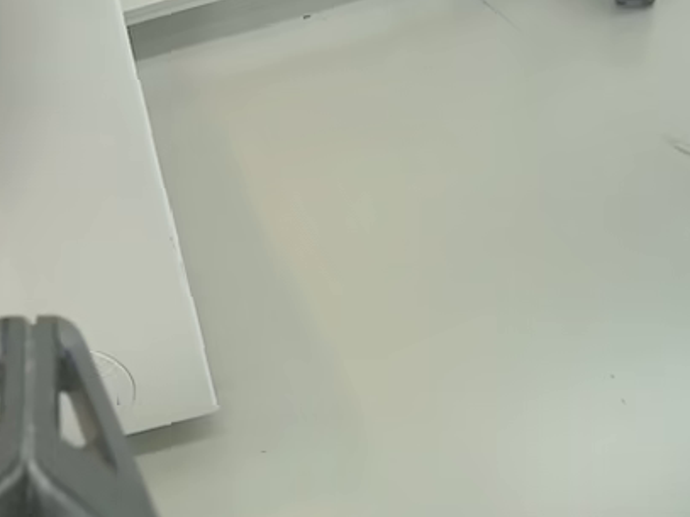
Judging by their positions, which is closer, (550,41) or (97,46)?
(97,46)

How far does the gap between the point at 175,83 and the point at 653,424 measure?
708 millimetres

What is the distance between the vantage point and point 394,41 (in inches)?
43.89

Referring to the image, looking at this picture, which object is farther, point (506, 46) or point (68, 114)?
point (506, 46)

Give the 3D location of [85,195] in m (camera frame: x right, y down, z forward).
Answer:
(-0.145, -0.038, 0.471)

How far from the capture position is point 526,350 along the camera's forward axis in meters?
0.706

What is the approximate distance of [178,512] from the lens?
598mm

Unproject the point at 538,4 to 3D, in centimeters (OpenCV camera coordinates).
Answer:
(21.4, -29.9, 113.7)

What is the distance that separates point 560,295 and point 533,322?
0.127ft

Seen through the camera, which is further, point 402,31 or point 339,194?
point 402,31

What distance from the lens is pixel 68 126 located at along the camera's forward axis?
44.2 cm

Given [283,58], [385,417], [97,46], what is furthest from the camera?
[283,58]

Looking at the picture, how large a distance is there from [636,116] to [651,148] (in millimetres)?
56

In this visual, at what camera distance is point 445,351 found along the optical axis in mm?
709

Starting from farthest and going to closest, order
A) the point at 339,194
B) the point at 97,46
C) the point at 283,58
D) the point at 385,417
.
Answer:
1. the point at 283,58
2. the point at 339,194
3. the point at 385,417
4. the point at 97,46

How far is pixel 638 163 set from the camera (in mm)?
876

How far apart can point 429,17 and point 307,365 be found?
1.955 feet

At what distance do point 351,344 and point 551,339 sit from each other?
14.5cm

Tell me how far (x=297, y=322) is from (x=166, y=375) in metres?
0.182

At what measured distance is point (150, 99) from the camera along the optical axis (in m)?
1.082

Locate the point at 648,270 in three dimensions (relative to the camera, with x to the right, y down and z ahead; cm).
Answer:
(22.6, 1.2, 76.4)

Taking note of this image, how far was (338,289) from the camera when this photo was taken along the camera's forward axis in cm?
77.5

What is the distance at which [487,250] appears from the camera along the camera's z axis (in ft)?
2.624
